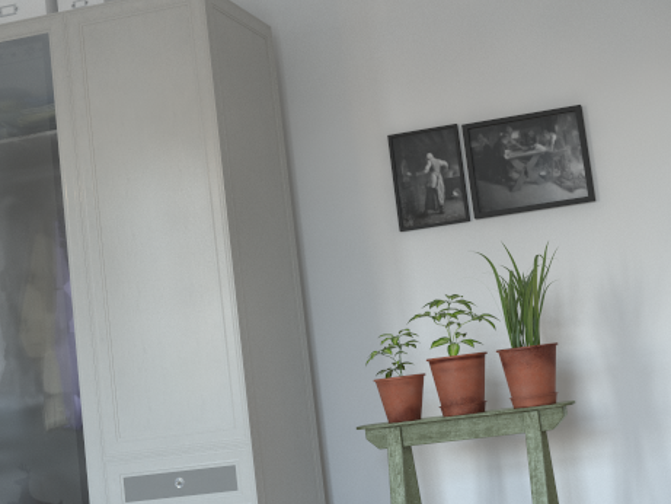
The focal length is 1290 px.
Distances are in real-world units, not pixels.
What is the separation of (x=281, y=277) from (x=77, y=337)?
0.69 m

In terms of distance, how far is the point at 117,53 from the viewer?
159 inches

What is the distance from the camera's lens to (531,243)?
4363 millimetres

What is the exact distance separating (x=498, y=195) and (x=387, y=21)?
75 cm

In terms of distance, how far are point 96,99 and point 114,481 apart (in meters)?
1.17

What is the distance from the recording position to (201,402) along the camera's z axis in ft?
12.8

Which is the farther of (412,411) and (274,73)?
(274,73)

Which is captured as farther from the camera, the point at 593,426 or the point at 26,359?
the point at 26,359

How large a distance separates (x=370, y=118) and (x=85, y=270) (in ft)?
3.82

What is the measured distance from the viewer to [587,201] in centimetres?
429

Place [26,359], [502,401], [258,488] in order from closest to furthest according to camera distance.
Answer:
[258,488], [502,401], [26,359]

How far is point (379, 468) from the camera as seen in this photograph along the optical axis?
4.48m

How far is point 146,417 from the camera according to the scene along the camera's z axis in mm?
3941

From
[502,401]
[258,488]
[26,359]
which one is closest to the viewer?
[258,488]

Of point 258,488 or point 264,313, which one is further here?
point 264,313

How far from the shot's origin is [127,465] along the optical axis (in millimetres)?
3944

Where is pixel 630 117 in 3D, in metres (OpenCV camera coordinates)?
(0.99, -0.45, 4.28)

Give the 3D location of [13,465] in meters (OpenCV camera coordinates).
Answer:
(-1.62, 1.07, 6.69)

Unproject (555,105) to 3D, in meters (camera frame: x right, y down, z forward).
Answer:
(0.75, -0.50, 4.36)

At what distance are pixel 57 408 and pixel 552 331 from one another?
117 inches

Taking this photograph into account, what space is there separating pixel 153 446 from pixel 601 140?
1769 millimetres

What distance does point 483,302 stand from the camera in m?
4.40

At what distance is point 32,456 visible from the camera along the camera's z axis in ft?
21.9
